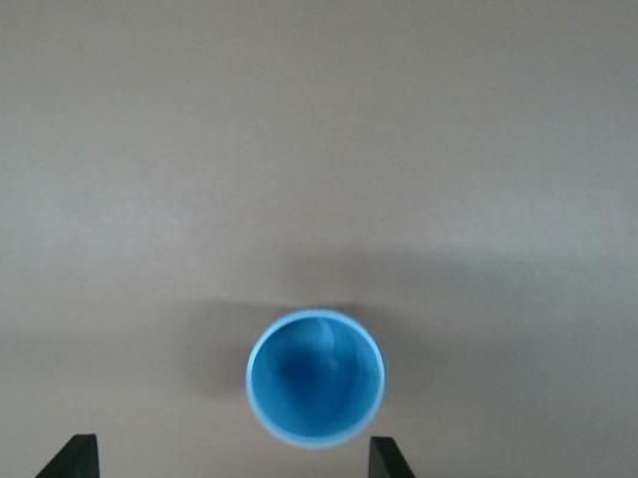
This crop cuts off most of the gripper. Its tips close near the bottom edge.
lateral move to align with the blue cup:
Right 5.2 centimeters.
fingertip plane to the blue cup:
20.1 centimeters.
